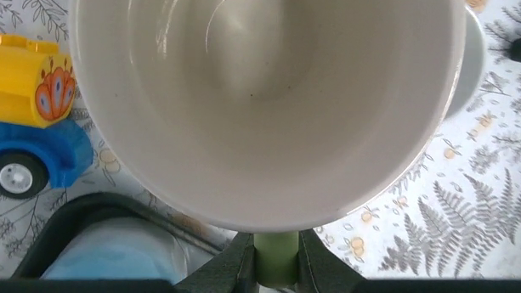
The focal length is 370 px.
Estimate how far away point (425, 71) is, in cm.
8.6
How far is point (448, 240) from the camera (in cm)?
32.9
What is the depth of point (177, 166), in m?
0.087
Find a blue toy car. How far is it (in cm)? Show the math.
Location: (30, 157)
Edges: (3, 195), (10, 123)
Span in the image = √((10 − 3)² + (195 − 123)²) = 72 px
Physical span ≈ 3.8 cm
Distance = focal length × physical span / span in the image = 370 × 3.8 / 72 = 19.5 cm
